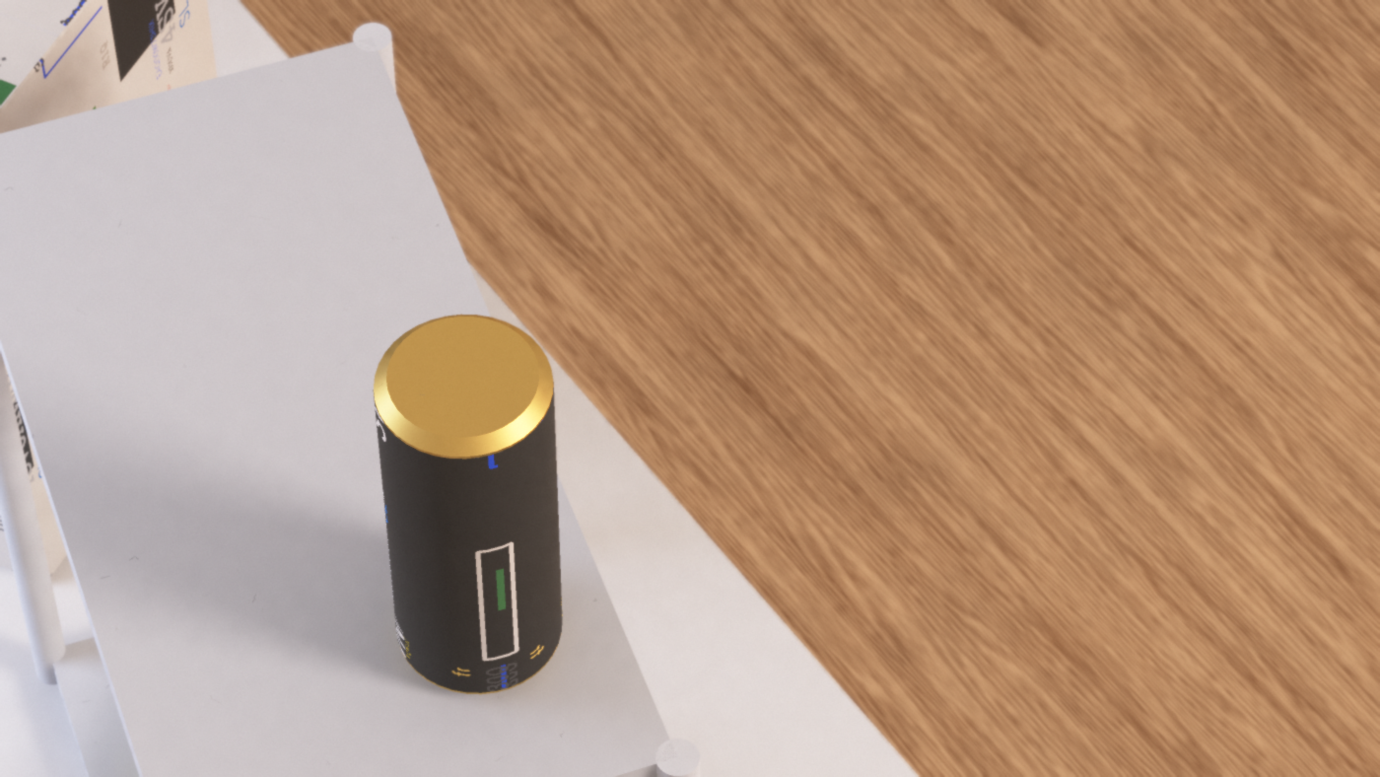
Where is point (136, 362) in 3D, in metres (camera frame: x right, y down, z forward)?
(-0.187, -0.009, 1.338)

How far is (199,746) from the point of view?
1.245 meters

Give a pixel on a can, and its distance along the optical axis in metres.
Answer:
[470, 501], 1.171 metres

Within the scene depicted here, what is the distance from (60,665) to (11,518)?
104 mm

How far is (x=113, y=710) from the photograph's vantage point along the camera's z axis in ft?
5.340

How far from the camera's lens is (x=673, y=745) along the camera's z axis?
124.6cm

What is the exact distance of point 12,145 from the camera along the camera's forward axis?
139.7cm

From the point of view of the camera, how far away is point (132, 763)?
161.2cm

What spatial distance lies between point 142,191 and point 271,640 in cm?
19.6

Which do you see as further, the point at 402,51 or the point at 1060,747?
the point at 402,51

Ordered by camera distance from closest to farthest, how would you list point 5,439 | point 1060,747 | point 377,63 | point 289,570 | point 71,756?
point 289,570 < point 377,63 < point 5,439 < point 71,756 < point 1060,747

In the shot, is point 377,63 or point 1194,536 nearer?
point 377,63

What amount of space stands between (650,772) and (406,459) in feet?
0.482

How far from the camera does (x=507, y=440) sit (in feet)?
3.790

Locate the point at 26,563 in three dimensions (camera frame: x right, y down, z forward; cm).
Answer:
(-26.5, 7.0, 158.4)

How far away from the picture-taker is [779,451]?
8.212 feet

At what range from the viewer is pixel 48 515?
1661mm

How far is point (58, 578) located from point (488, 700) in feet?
1.564
